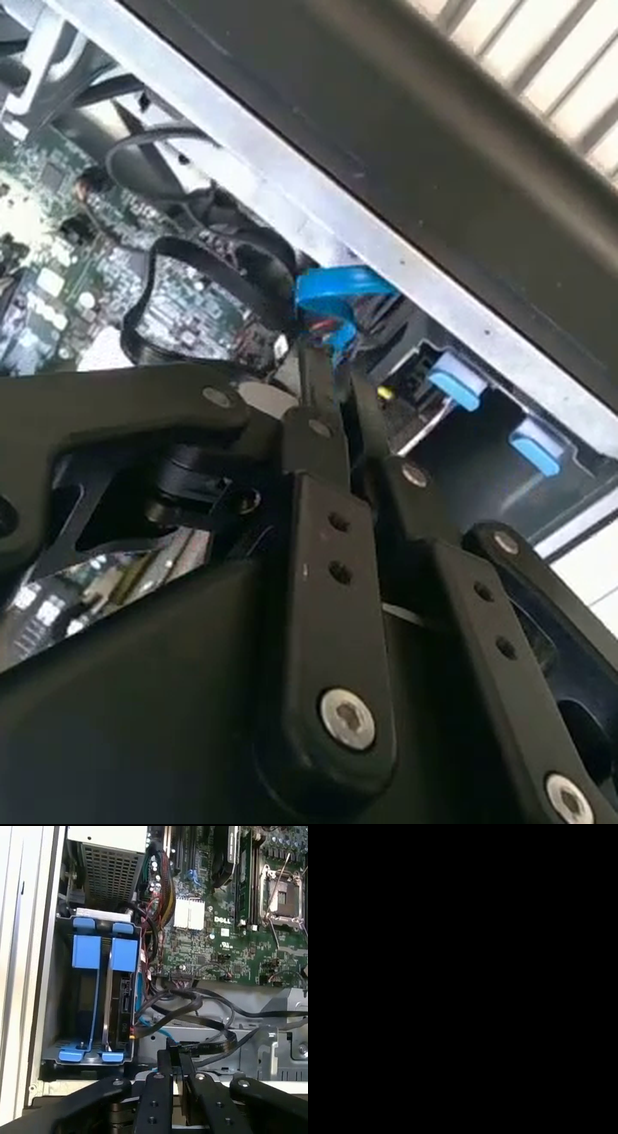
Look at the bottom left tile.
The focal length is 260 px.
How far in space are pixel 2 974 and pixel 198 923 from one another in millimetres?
273

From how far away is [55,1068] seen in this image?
18.7cm

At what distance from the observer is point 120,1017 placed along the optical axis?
0.21 metres

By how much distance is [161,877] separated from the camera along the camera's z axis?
29.3cm

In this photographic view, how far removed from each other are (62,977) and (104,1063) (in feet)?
0.33

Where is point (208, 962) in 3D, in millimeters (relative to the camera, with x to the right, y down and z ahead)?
(79, -25, 369)

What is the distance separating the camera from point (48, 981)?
0.18 metres

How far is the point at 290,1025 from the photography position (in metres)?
0.26

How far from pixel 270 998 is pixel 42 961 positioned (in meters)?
0.34

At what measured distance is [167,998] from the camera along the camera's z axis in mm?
351

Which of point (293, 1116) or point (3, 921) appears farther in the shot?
point (3, 921)

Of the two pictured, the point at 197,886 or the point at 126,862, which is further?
the point at 197,886

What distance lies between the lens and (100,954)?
0.21 m

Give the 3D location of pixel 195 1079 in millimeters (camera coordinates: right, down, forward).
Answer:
(17, 41, 104)

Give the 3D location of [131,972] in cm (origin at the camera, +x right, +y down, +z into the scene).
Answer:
(-1.8, -0.6, 20.8)

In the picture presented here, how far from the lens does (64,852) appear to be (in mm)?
200

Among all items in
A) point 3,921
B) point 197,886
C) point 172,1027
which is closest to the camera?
point 172,1027

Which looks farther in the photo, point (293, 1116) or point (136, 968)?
point (136, 968)

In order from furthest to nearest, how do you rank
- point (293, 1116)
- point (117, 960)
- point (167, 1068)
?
point (117, 960), point (167, 1068), point (293, 1116)

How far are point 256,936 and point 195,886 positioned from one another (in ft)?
0.40

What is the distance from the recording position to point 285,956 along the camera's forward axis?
0.40 meters

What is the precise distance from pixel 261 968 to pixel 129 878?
9.71 inches

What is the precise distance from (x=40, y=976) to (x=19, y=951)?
0.18 metres
